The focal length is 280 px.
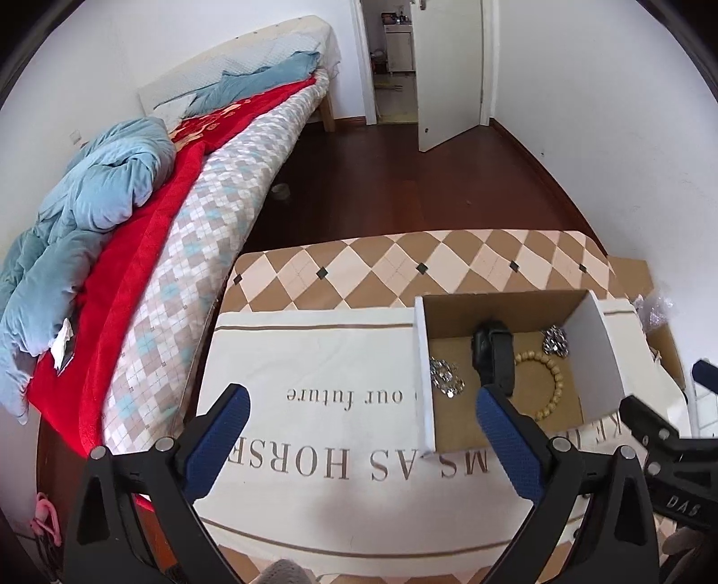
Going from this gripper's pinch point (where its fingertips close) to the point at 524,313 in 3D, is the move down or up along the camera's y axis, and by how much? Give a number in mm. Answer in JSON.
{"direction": "up", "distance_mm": 26}

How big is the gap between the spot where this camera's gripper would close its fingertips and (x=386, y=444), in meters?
0.127

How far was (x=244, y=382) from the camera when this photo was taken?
267 millimetres

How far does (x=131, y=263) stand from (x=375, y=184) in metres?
1.120

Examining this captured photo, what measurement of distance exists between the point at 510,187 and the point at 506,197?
4.54 inches

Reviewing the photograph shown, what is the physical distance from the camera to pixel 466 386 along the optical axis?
23.8 centimetres

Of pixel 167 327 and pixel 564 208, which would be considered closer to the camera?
pixel 167 327

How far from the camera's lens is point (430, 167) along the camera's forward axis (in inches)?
50.52

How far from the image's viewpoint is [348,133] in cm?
167.3

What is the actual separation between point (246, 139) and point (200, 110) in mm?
1122

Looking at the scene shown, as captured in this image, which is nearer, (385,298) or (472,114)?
(385,298)

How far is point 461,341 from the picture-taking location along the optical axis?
0.264 m

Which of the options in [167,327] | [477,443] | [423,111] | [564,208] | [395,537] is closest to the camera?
[395,537]

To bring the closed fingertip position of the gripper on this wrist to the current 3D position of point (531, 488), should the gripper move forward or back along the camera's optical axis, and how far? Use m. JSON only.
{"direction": "back", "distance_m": 0.074}

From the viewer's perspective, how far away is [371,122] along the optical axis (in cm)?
172.9

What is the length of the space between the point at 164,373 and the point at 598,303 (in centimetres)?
50.8

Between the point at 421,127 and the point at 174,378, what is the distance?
153.8 cm

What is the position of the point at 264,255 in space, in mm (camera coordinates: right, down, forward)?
(-136, -69, 369)

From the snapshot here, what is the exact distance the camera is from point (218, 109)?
110.4cm

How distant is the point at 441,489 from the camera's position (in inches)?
7.47

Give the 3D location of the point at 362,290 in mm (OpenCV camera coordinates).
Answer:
(2, -16, 315)

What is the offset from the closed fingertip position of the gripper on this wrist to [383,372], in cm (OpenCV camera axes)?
(2.1, 3.0, 12.8)

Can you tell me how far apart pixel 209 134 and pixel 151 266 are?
71.5 cm

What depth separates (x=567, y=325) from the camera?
0.784ft

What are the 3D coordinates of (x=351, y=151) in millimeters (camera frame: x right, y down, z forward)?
(-60, -927, 1481)

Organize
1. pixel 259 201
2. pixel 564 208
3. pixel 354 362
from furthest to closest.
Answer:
1. pixel 564 208
2. pixel 259 201
3. pixel 354 362
